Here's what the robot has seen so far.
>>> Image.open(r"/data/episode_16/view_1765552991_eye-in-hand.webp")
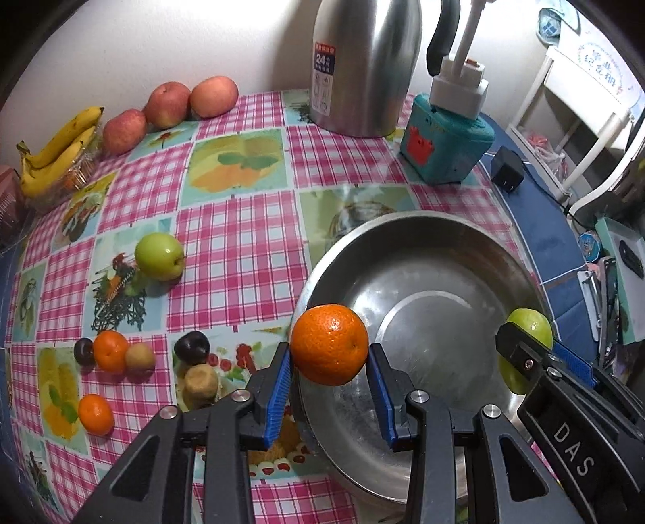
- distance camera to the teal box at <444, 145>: 7.5 inches
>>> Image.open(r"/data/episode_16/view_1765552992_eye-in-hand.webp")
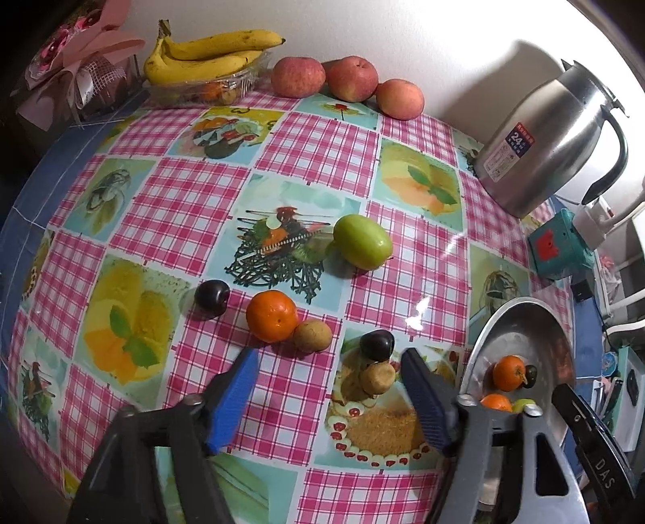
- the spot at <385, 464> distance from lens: 6.2 inches
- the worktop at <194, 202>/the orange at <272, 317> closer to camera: the orange
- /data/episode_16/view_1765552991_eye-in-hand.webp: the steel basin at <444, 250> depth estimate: 7.9 inches
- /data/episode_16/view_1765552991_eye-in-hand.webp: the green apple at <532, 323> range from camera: 4.1 inches
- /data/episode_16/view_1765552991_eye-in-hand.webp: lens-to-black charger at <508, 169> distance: 9.2 inches
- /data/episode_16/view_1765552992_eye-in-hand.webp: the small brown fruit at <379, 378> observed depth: 6.3 inches
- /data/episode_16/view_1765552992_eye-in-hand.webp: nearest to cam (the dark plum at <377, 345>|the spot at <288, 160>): the dark plum at <377, 345>
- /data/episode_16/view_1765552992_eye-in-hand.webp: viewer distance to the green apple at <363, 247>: 7.1 inches
